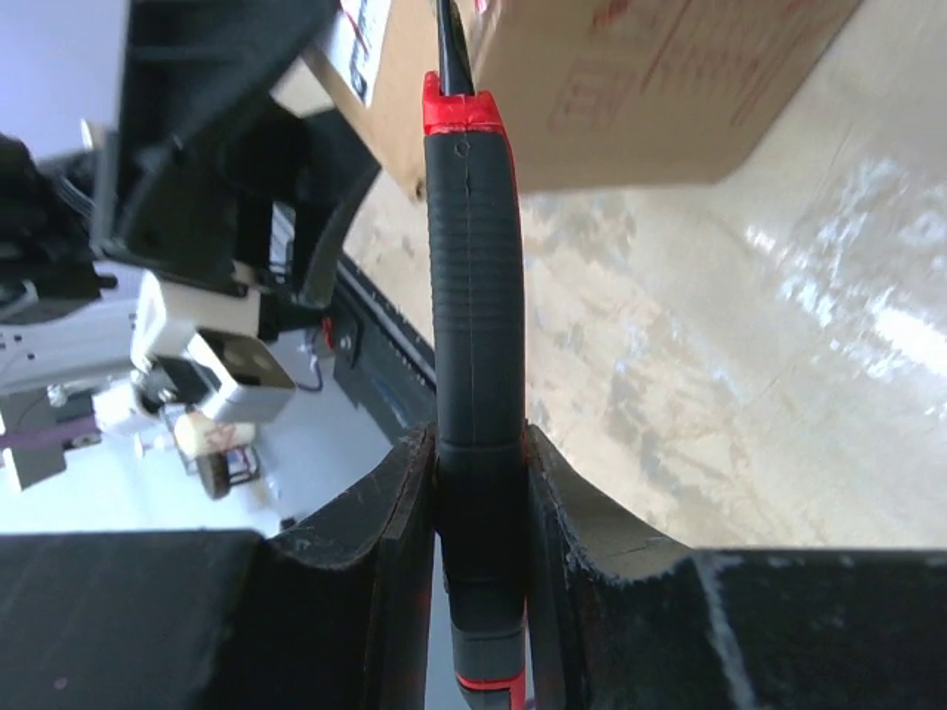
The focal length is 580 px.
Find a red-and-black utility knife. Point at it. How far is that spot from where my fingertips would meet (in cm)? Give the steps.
Where the fingertips would meet: at (479, 434), depth ≈ 14.9 cm
Red-and-black utility knife: at (471, 181), depth ≈ 10.5 cm
Ahead = object depth − fingertip depth = 10.5 − 14.9 = -4.4 cm
Right of the fingertips ≈ -0.1 cm
Down from the fingertips ≈ -5.1 cm
Total distance = √(ahead² + right² + down²) = √((-4.4)² + (-0.1)² + (-5.1)²) = 6.7 cm
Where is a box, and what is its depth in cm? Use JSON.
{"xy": [619, 92], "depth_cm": 20.3}
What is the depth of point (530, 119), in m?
0.193
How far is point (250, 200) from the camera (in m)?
0.282
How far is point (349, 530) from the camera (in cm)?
8.1
